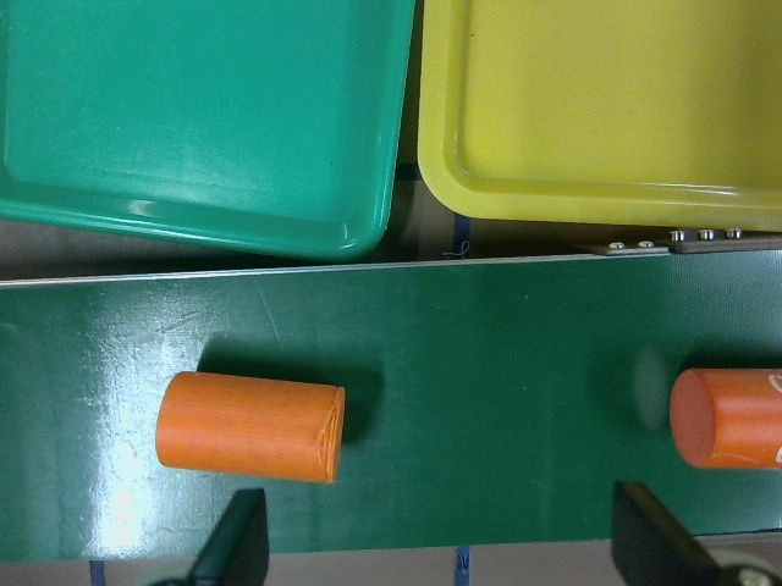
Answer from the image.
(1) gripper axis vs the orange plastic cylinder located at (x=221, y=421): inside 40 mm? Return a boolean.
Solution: False
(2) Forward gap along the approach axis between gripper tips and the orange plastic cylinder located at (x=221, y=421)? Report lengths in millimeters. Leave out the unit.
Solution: 96
